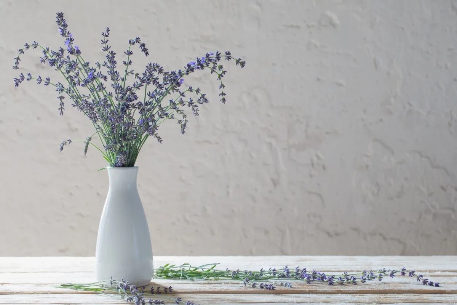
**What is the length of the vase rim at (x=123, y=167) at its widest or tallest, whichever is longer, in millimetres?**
47 millimetres

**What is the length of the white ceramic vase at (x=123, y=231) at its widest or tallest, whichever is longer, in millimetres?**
164 millimetres

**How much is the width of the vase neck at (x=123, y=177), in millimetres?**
41 millimetres

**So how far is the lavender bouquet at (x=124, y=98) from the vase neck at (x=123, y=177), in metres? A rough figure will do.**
0.12 metres

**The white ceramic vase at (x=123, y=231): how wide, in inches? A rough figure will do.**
3 inches

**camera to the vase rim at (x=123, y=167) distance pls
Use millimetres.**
975 millimetres

